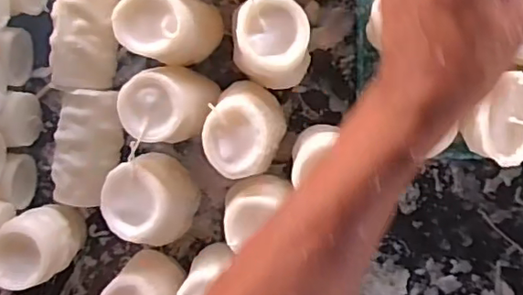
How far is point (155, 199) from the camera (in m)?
0.501
